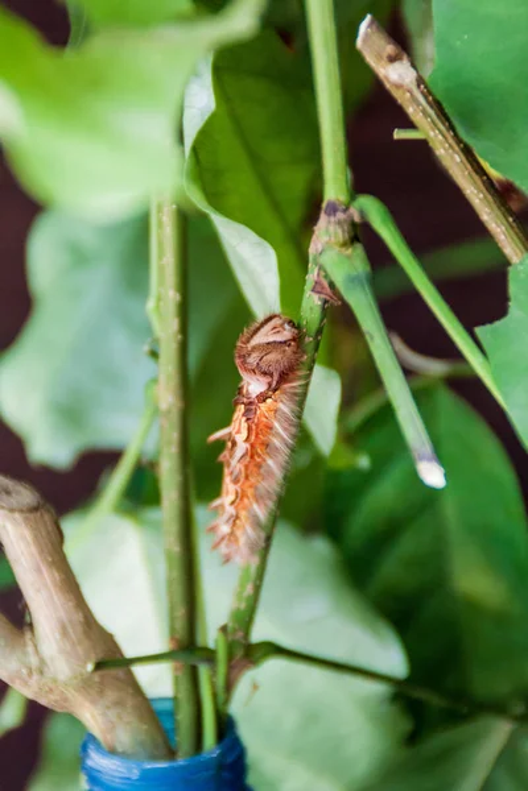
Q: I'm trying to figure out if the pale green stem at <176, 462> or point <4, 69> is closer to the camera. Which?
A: Point <4, 69>.
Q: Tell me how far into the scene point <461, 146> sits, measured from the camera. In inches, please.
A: 10.0 in.
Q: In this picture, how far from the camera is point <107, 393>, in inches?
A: 15.9 in.
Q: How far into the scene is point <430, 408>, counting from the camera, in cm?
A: 40.1 cm.
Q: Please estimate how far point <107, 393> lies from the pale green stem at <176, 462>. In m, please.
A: 0.125 m.
